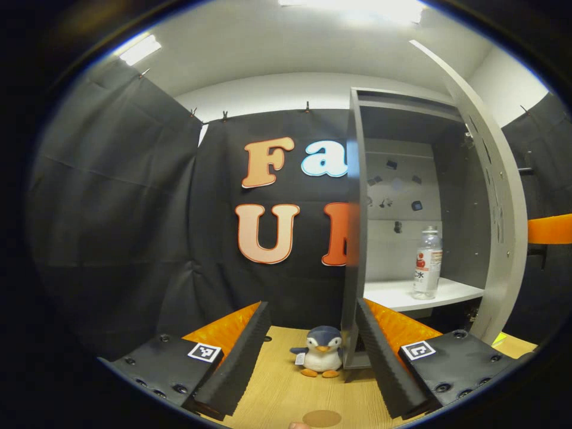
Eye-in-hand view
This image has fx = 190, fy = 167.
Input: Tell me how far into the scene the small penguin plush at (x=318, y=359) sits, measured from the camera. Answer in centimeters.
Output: approximately 38.7 centimetres
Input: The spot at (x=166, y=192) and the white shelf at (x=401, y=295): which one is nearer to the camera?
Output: the white shelf at (x=401, y=295)
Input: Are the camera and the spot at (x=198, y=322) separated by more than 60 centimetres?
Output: yes
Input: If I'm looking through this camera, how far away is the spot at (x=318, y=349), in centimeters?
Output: approximately 38.2 centimetres
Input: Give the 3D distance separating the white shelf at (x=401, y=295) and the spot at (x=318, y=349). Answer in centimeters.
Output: approximately 27.7 centimetres
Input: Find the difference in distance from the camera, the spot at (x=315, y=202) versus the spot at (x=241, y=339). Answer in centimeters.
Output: approximately 75.5 centimetres
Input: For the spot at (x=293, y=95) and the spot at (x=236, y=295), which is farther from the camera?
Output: the spot at (x=293, y=95)
